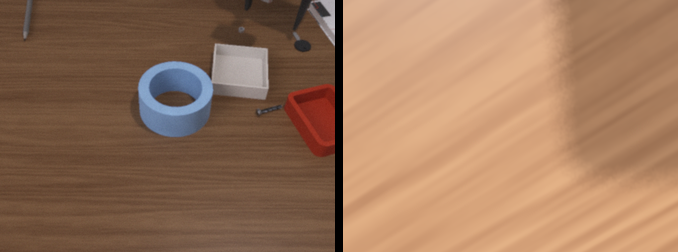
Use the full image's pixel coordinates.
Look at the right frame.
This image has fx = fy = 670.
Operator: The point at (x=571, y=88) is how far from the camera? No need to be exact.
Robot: 0.12 meters
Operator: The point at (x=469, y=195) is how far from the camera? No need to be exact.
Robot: 0.13 meters
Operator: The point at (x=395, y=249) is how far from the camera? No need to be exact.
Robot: 0.14 meters
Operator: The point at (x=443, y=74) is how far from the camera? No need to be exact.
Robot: 0.12 meters
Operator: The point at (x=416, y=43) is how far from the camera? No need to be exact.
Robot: 0.12 meters
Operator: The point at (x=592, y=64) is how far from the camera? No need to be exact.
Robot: 0.12 meters
